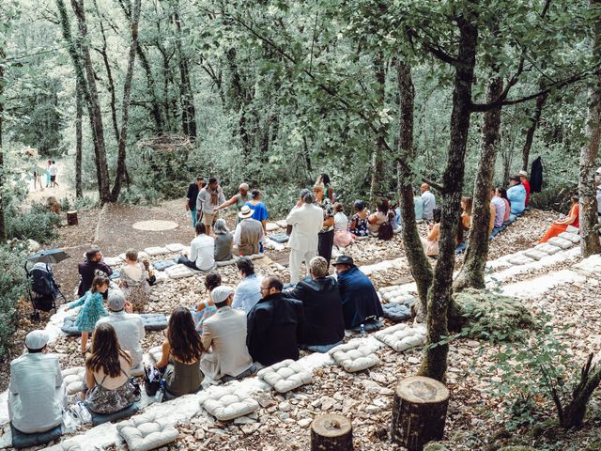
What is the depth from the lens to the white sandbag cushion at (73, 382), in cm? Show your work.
Edge pixels: (73, 367), (73, 394)
True span across the view ≈ 31.4 cm
Span in the image = 394 − 367 = 27 px
Focal length ≈ 490 px
Distance from the camera = focal length × true span / span in the image = 490 × 31.4 / 27 = 569.9 cm
